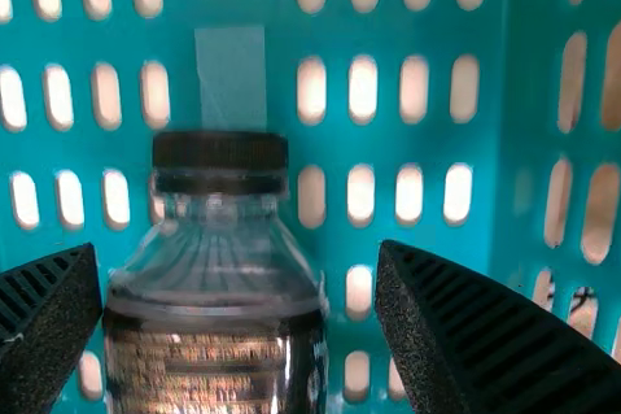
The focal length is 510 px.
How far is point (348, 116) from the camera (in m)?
0.183
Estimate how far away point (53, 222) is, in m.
0.196
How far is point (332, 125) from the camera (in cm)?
18.4
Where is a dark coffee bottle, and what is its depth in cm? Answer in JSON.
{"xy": [205, 409], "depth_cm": 13.2}
